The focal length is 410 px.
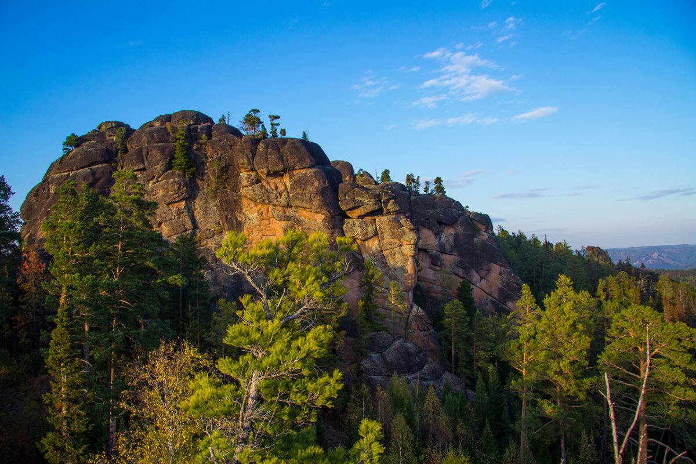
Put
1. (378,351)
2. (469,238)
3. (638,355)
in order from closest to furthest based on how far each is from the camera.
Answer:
(638,355), (378,351), (469,238)

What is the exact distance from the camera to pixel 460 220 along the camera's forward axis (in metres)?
61.1

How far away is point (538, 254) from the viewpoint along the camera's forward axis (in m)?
79.4

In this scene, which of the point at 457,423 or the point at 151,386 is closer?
the point at 151,386

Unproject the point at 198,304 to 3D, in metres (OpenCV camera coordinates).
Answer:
(-12.39, 6.02, 33.50)

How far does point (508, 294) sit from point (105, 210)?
2103 inches

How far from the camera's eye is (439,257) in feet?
188

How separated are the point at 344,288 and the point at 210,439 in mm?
5605

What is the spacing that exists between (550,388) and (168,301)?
2949cm

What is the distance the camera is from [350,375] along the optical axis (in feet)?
119

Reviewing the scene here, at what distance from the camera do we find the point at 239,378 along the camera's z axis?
1080 centimetres

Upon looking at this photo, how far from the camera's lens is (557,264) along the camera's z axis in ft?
253

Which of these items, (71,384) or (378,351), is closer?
(71,384)

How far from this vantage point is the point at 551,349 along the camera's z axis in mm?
28859

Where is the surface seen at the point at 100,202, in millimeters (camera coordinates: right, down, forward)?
(-14978, -1769, 24484)

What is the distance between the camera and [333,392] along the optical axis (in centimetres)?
1095

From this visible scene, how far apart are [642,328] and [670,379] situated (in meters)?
3.08

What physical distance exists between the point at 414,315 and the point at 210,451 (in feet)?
120

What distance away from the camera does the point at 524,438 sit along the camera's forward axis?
27.4 m

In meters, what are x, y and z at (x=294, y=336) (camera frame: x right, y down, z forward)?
(-1.50, 2.95, 11.42)

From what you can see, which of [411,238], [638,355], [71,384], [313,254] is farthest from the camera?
[411,238]

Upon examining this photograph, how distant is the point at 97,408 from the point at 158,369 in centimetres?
787

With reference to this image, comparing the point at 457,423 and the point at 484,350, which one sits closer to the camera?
the point at 457,423
